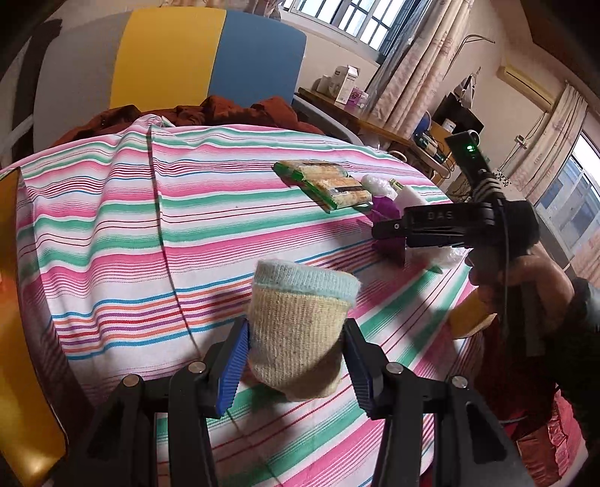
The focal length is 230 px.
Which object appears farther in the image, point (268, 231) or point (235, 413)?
point (268, 231)

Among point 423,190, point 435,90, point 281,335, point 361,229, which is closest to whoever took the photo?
point 281,335

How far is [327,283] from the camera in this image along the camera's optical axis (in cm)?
10.4

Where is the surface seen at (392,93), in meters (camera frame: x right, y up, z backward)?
(0.653, 1.126, -1.133)

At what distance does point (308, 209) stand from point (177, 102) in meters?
0.748

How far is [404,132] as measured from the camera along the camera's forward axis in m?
1.316

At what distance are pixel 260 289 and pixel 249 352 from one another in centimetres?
3.4

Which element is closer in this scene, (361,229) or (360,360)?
(360,360)

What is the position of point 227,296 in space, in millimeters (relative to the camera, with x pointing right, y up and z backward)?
(-48, -25, -158)

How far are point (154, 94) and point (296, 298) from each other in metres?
0.887

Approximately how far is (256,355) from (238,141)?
33.1 centimetres

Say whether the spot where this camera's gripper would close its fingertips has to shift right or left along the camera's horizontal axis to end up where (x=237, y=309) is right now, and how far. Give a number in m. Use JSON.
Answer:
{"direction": "left", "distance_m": 0.039}

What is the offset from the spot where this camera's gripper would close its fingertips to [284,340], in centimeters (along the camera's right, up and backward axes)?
(-0.5, -0.2, 2.7)

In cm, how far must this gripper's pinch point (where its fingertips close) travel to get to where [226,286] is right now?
6.2

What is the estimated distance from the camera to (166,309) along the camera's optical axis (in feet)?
0.436

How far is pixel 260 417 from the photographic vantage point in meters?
0.110

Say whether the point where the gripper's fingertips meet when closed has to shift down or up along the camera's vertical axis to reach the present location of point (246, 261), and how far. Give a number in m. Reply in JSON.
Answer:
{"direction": "up", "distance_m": 0.035}

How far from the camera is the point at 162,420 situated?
88mm

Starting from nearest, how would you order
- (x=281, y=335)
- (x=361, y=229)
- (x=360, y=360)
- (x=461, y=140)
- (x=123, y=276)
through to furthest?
(x=360, y=360)
(x=281, y=335)
(x=123, y=276)
(x=461, y=140)
(x=361, y=229)

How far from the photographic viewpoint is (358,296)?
8.04 inches

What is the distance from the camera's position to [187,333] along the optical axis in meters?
0.128

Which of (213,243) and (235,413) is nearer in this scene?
(235,413)

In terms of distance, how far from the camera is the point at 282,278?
0.345ft

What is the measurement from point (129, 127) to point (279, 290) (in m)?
0.380

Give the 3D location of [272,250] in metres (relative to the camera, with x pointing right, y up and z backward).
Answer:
(-0.020, 0.010, -0.204)

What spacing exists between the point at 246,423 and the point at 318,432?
45 millimetres

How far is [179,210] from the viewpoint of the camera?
0.191 m
